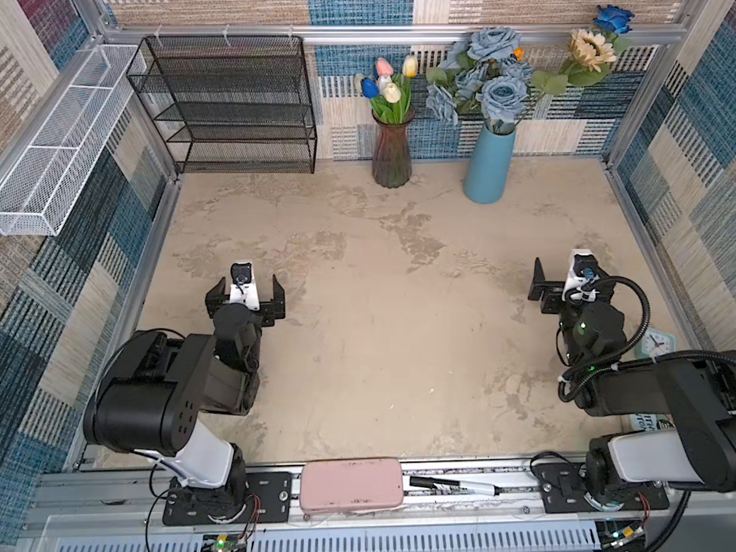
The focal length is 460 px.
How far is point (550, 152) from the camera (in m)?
1.288
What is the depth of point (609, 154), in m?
1.269
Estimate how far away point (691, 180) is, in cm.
98.3
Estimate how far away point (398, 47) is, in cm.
103.5
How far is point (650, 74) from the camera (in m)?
1.075
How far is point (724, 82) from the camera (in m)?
0.881
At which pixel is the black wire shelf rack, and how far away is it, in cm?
(245, 102), 113.1 cm
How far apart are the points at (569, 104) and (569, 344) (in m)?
0.656
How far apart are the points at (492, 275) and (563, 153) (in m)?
0.488
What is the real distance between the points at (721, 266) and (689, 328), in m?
0.168
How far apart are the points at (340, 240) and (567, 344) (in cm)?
53.5
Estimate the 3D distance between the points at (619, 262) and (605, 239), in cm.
6.0
